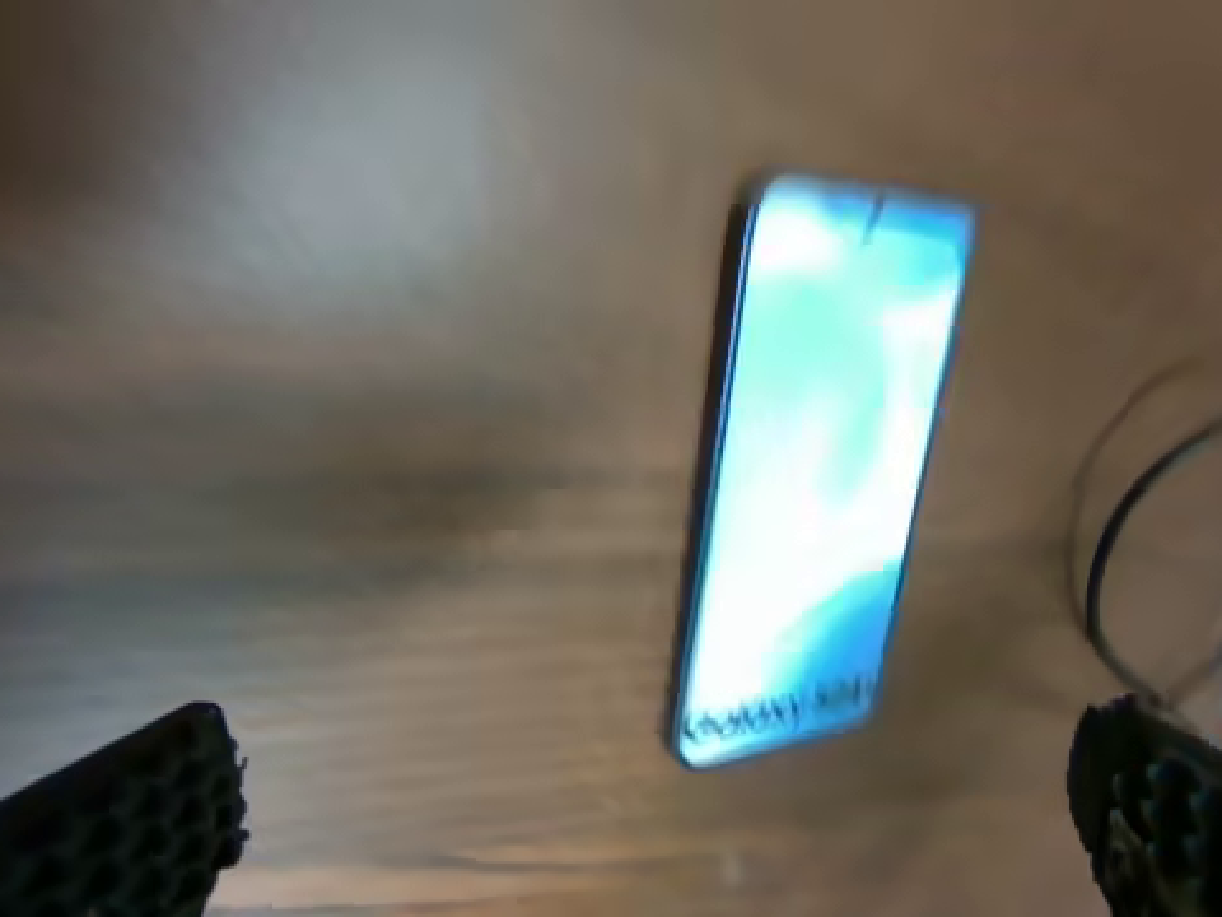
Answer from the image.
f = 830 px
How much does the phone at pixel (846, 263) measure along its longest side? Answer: 16.6 centimetres
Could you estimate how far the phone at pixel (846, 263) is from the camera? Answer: 21.3 centimetres
